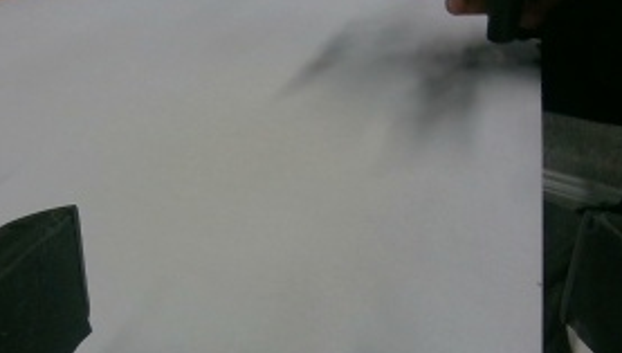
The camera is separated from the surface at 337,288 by 22.8 centimetres.
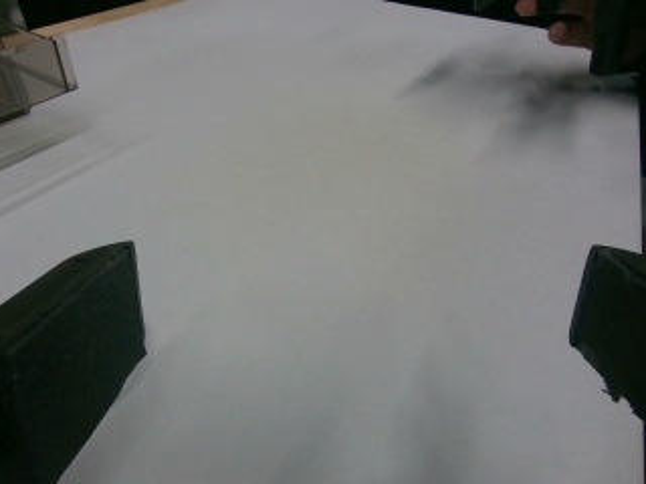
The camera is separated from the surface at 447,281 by 20.4 centimetres.
